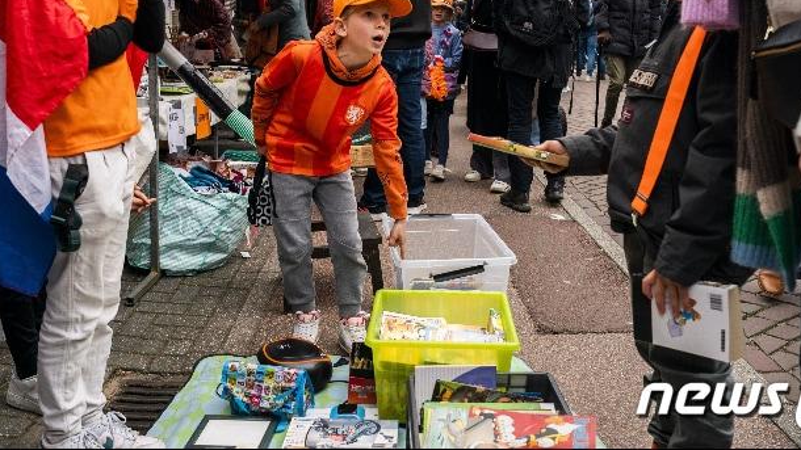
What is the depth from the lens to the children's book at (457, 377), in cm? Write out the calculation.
Edges: (409, 395), (496, 368)
Real size across the view ≈ 29.0 cm
Apparent size = √((496 − 409)² + (395 − 368)²) = 91 px
Focal length ≈ 820 px
Depth = focal length × real size ÷ apparent size = 820 × 29.0 ÷ 91 = 261.3 cm
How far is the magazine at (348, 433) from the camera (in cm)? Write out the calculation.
Edges: (285, 433), (399, 433)
Real size across the view ≈ 37.8 cm
Apparent size = 399 − 285 = 114 px
Depth = focal length × real size ÷ apparent size = 820 × 37.8 ÷ 114 = 271.9 cm
